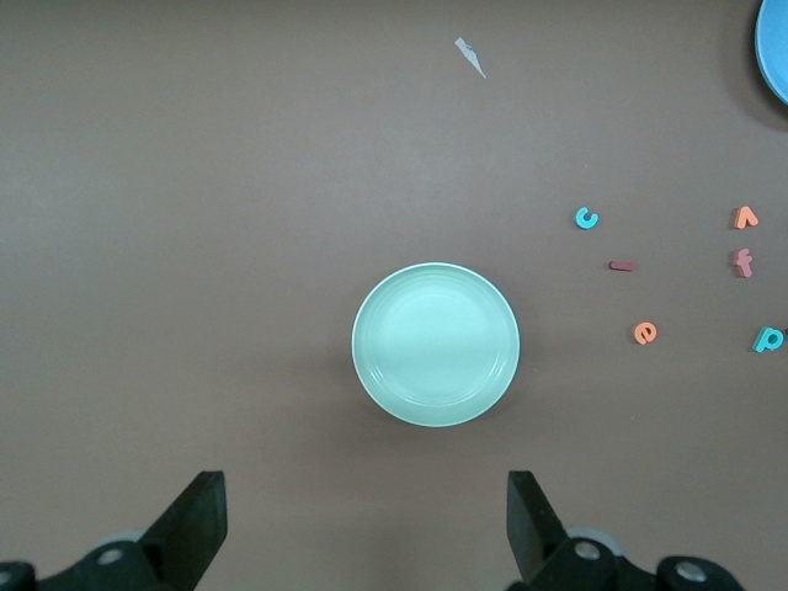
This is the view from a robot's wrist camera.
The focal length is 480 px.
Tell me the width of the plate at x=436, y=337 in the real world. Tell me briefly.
Somewhere near 19.6cm.
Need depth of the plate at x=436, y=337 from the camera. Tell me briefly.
58.0cm from the camera.
